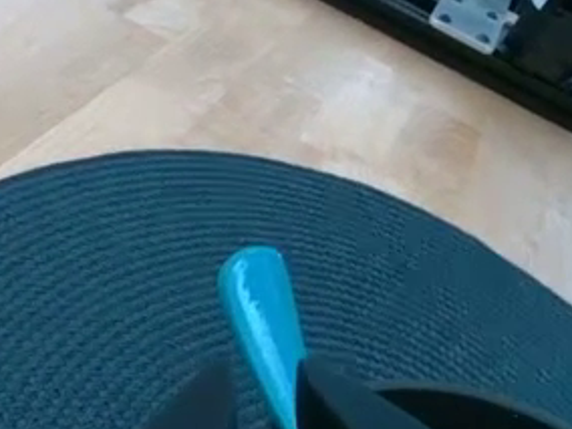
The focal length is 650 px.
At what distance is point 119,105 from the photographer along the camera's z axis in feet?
1.052

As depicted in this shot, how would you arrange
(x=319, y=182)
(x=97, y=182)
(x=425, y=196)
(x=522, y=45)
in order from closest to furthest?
1. (x=97, y=182)
2. (x=319, y=182)
3. (x=425, y=196)
4. (x=522, y=45)

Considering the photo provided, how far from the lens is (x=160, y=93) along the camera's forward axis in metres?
0.340

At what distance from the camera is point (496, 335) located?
0.972 feet

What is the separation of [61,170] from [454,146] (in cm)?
24.5

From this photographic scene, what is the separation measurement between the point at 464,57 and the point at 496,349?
265mm

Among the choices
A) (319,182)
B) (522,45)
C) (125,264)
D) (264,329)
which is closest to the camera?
(264,329)

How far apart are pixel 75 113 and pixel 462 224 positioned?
0.672 ft

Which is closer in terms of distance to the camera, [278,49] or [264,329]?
[264,329]

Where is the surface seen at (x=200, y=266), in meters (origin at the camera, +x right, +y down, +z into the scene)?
(-0.035, 0.021, 0.258)

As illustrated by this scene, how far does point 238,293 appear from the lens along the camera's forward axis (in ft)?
0.424

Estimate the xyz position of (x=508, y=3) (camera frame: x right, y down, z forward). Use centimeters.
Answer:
(15.9, -15.2, 51.1)

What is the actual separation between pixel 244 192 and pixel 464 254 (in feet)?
0.370

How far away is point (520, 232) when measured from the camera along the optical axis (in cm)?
37.3

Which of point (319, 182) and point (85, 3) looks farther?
point (85, 3)

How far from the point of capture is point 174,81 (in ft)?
1.163

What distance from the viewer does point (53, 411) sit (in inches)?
7.47

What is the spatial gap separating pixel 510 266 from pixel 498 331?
4.9 centimetres

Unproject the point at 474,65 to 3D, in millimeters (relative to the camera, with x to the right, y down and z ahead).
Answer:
(131, -104, 492)

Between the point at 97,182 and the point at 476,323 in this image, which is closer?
the point at 97,182

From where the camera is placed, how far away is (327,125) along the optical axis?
0.379 metres

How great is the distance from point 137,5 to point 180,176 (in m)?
0.160

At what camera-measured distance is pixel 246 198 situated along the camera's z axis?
0.980 ft
